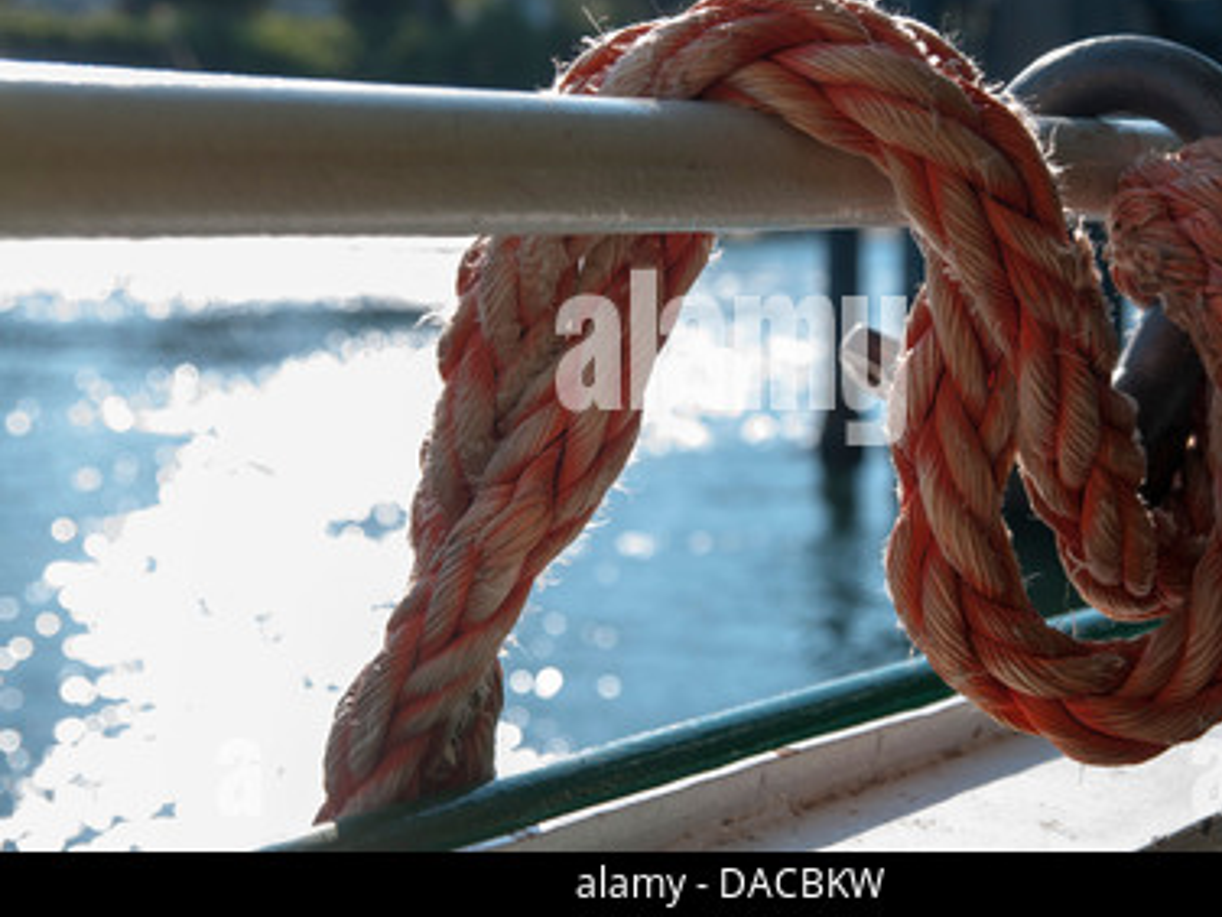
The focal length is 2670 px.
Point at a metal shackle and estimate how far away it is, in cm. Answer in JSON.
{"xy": [1191, 121], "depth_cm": 104.1}
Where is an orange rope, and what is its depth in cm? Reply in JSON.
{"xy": [953, 411], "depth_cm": 93.8}
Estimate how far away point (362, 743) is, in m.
0.952
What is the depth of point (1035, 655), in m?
0.952
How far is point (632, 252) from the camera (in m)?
0.945
